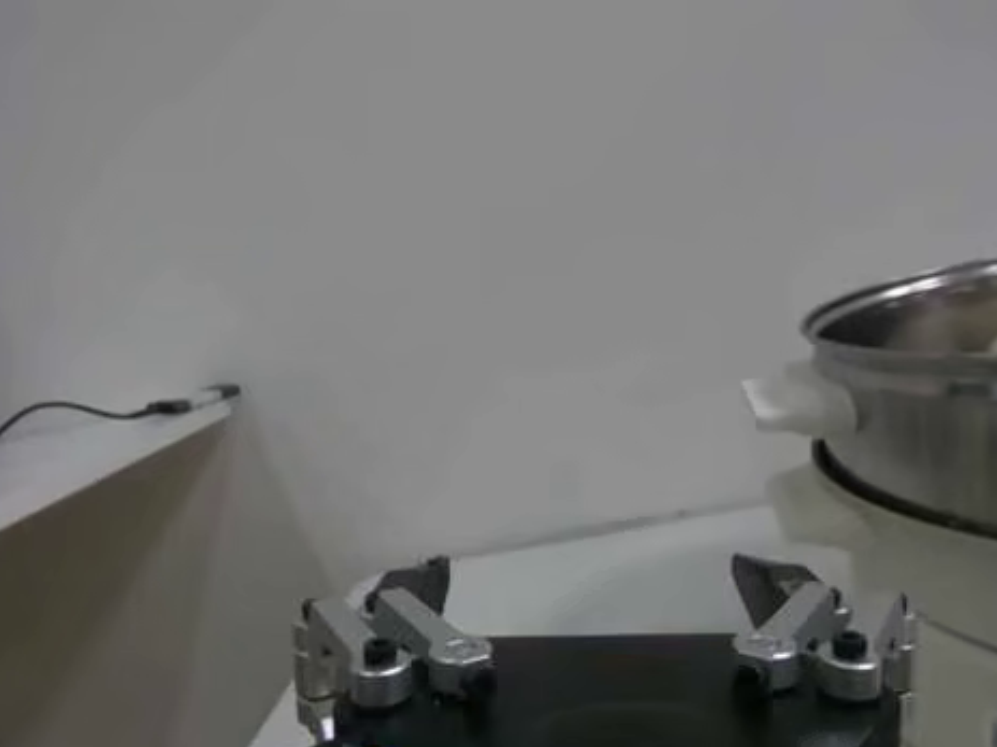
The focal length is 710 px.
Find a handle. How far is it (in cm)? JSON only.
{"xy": [799, 403], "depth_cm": 33.6}
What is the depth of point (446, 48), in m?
0.626
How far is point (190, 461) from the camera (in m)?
0.733
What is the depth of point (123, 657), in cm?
79.7
